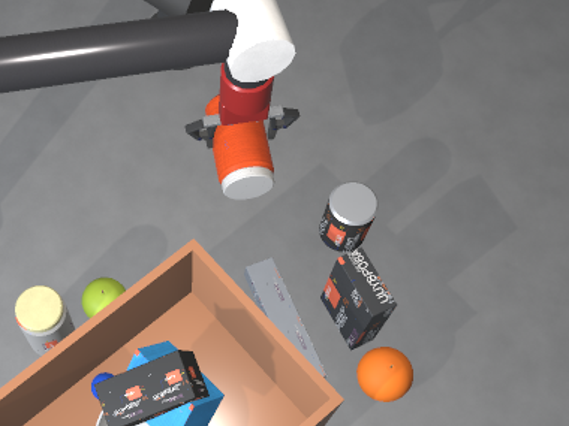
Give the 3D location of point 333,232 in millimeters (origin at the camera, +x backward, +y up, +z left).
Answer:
(-1331, -30, -74)

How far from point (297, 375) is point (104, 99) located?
0.616m

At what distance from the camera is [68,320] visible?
3.899 ft

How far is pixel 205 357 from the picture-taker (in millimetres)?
1279

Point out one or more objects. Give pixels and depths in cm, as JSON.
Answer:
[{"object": "jar", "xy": [241, 157], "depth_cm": 115.9}, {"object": "box", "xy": [357, 299], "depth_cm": 119.5}]

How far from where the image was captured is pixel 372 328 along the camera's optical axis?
1.235m

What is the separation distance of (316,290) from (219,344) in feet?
0.586

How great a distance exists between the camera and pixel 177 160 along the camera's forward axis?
4.674 feet

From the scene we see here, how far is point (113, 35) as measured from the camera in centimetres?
89.9

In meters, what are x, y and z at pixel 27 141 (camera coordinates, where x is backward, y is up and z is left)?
(-1.412, 0.125, 0.436)

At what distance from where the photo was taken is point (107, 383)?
1.054 meters

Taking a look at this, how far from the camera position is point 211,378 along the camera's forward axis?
1.266 metres

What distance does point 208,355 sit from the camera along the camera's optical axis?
4.206 feet
